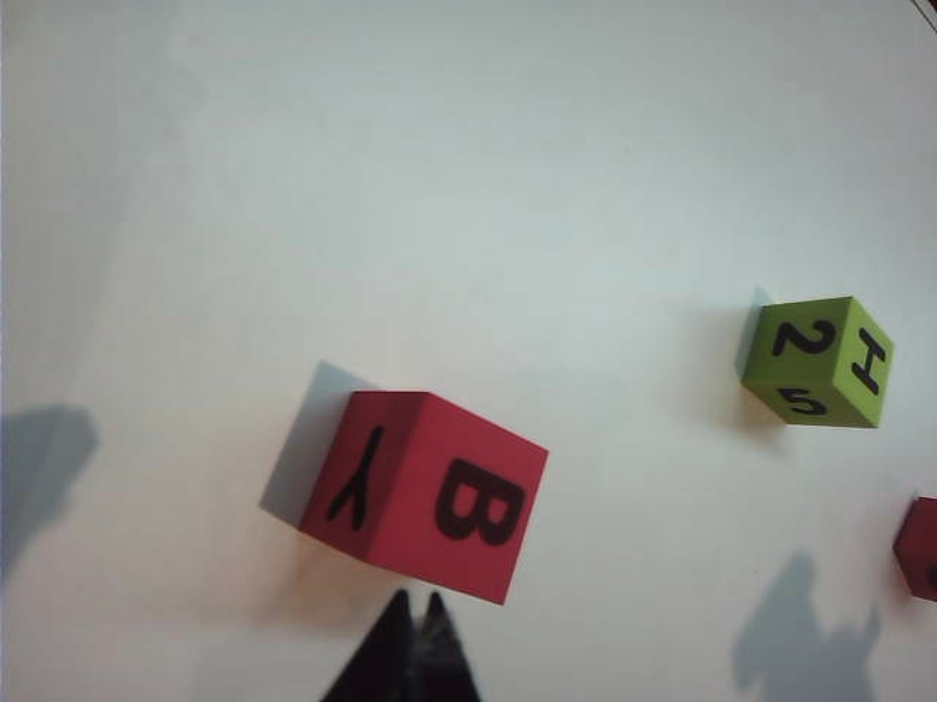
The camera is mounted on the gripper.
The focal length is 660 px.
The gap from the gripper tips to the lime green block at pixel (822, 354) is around 30 centimeters.
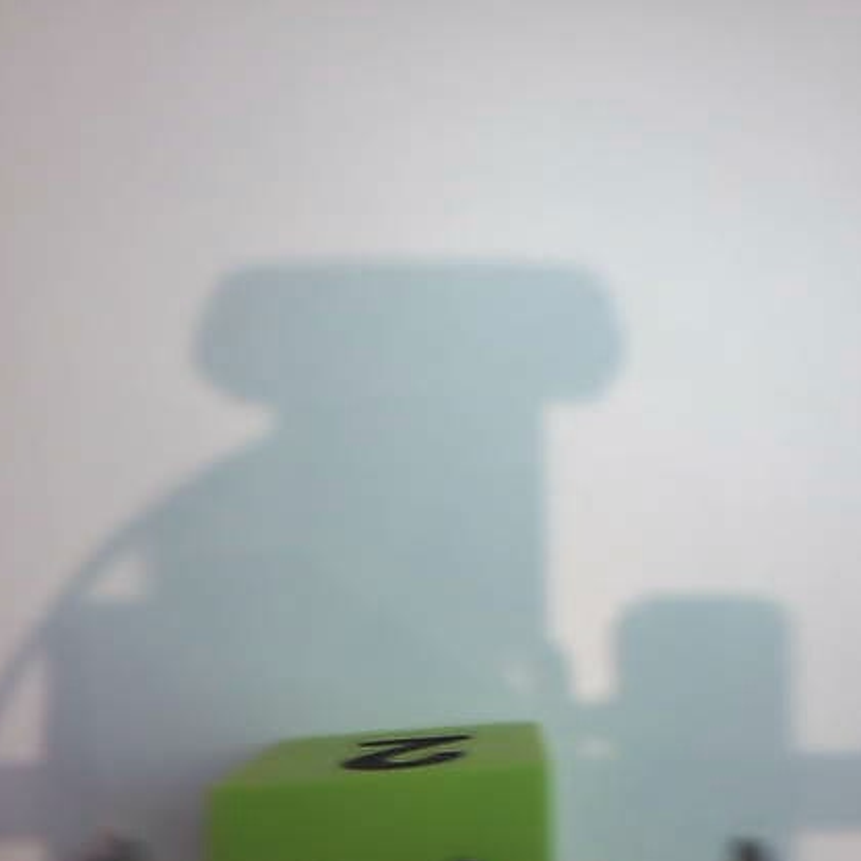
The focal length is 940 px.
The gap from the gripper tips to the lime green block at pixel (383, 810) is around 4 centimeters.
